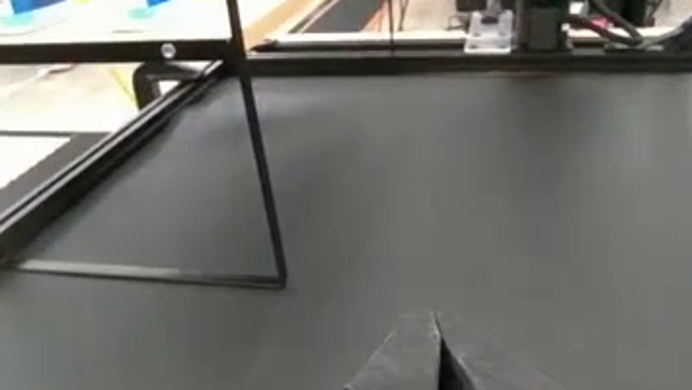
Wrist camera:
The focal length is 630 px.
how much behind pixel 381,381 is pixel 620,131
Measure in inches.
Answer:
Roughly 18.0 inches farther from the camera.
Between pixel 281,86 and pixel 402,272, what's the distance? Measure in inches.
Answer:
Just about 15.4 inches.
Find the depth of pixel 451,311. Measure in inches.
Answer:
Pixel 451,311 sits about 13.6 inches away.
Work out how far pixel 402,272 is from the camera's viewpoint. Measure in inches.
Answer:
The depth is 15.1 inches.
How far from the camera would you say pixel 281,86 is? Measure in inches.
Answer:
Somewhere near 28.4 inches.
Less than 20 inches between the lens and pixel 548,30?
Answer:
Nope.
